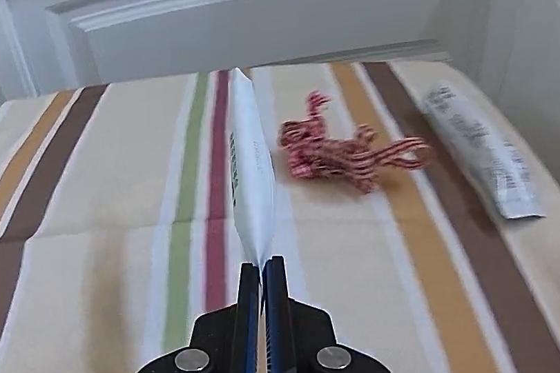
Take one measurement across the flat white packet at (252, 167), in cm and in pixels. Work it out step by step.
Physical span ≈ 1.4 cm
Edges: (229, 169), (272, 167)
Span in pixels = √((272 − 229)² + (169 − 167)²) = 43 px
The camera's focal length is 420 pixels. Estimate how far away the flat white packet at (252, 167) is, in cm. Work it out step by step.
Distance from the camera = focal length × physical span ÷ span in pixels = 420 × 1.4 ÷ 43 = 13.7 cm
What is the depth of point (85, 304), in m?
0.205
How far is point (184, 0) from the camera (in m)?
0.552
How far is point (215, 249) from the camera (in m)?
0.230
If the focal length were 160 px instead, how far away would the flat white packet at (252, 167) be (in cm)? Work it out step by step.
Distance from the camera = focal length × physical span ÷ span in pixels = 160 × 1.4 ÷ 43 = 5.2 cm
